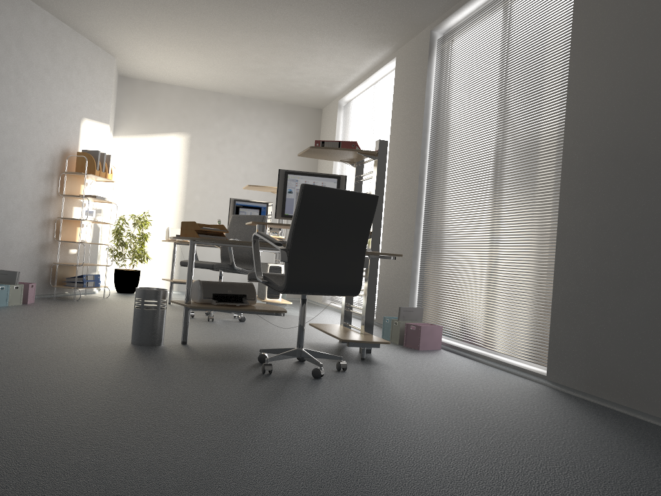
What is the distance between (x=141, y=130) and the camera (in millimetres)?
8121

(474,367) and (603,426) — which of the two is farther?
(474,367)

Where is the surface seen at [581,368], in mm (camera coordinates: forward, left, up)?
(3255, -1426, -685)

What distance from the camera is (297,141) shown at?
8812mm

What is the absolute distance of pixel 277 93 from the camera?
8288 mm

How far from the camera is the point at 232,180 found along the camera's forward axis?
8.51 metres

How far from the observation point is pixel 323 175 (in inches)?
171

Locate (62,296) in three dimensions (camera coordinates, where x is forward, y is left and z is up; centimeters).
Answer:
(653, 305, -55)

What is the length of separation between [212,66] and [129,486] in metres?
6.52

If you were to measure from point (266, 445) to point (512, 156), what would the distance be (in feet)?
9.87

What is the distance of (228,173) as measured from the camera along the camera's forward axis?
8490mm

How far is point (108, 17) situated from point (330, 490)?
5.80 metres

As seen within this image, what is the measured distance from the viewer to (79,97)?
660 centimetres

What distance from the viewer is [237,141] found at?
8534mm

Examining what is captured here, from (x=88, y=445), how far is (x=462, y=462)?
4.07ft

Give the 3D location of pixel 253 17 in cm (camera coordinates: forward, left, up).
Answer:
(568, 77, 228)

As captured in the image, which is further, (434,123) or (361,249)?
(434,123)

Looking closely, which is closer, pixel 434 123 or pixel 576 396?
pixel 576 396

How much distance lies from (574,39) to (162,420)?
10.5 ft

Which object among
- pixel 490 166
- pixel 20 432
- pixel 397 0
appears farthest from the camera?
pixel 397 0

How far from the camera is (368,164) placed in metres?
7.04

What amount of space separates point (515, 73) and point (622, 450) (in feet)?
9.44

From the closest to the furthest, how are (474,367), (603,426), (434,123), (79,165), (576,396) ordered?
1. (603,426)
2. (576,396)
3. (474,367)
4. (434,123)
5. (79,165)
